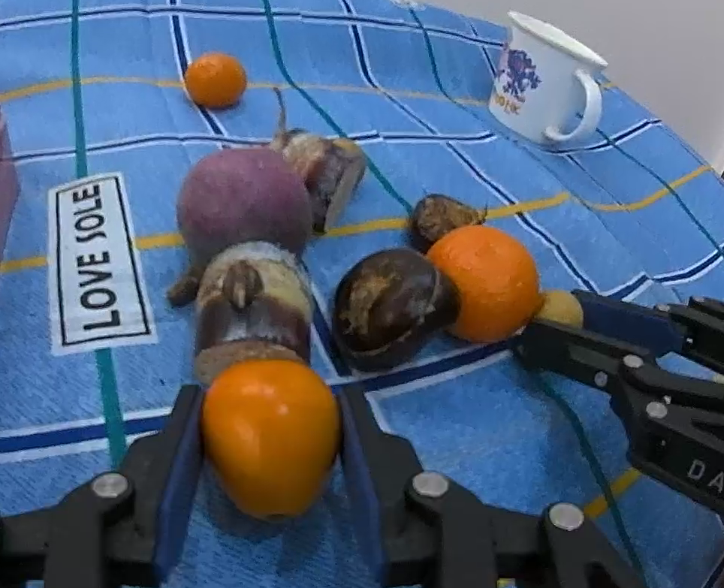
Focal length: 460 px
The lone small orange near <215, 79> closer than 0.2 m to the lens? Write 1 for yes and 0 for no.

0

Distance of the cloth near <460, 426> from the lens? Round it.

It's about 0.15 m away.

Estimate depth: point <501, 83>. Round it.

0.37 m.

